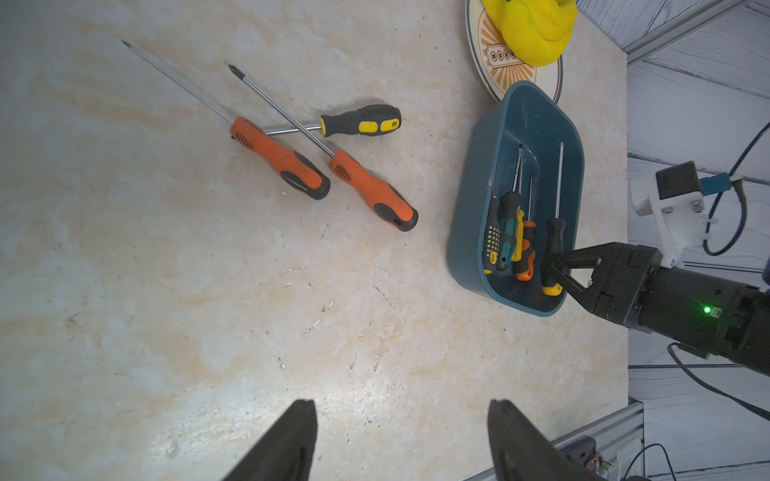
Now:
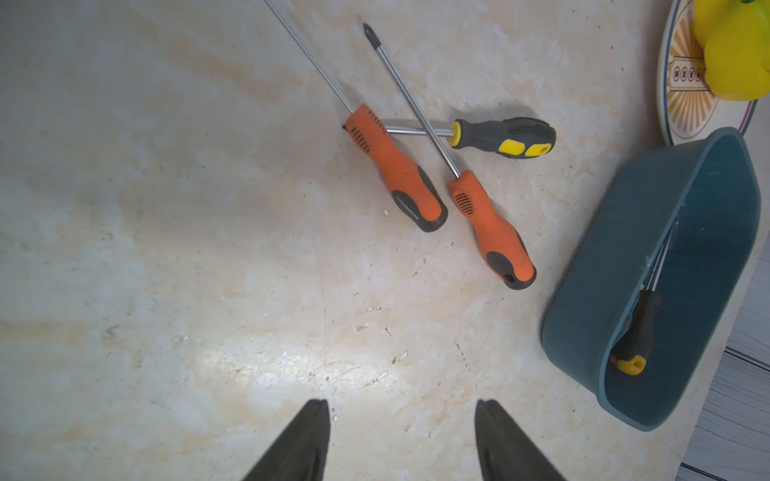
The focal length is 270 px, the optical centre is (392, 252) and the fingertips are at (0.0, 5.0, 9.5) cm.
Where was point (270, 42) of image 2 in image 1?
[161, 89]
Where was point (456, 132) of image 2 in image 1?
[322, 124]
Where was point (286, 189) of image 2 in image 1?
[196, 189]
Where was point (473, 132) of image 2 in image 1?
[334, 121]
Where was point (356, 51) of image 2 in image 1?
[230, 85]
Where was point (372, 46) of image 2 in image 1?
[239, 78]
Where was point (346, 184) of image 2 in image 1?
[246, 177]
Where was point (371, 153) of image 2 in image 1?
[255, 149]
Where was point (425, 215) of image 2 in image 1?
[310, 185]
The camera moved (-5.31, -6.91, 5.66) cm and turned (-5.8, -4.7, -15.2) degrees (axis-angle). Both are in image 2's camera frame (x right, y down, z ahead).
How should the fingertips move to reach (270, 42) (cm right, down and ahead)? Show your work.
In image 1: (161, 89)
Lens distortion: small, but non-square pixels can throw off triangulation
Estimated depth ≈ 14.1 cm
Right of the camera ≈ -6.4 cm
Down from the camera ≈ -10.3 cm
Offset = (right, down, depth) - fingertips = (-6.4, -10.3, 14.1) - (0.0, 5.0, 9.5) = (-6.4, -15.3, 4.6) cm
Would the fingertips close on that exact spot? no
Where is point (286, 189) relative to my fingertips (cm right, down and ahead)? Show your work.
In image 1: (196, 189)
Lens distortion: small
With the camera's turn undone = (196, 189) rotated by (5.8, 4.7, 15.2) degrees = (247, 117)
Shift in y = 117 - 189 = -72 px
Pixels from centre = 117 - 252 = -135 px
Depth = (focal length × move down - pixels from centre × move ahead) / shift = (270 × (-6.91) - (-135) × 5.66) / (-72) = (-1865.7 - (-764.1)) / (-72) = -1101.6 / (-72) = 15.3 cm
Right of the camera ≈ -6.1 cm
Down from the camera ≈ -3.4 cm
Offset = (right, down, depth) - fingertips = (-6.1, -3.4, 15.3) - (0.0, 5.0, 9.5) = (-6.1, -8.4, 5.8) cm
Would the fingertips close on that exact spot? no
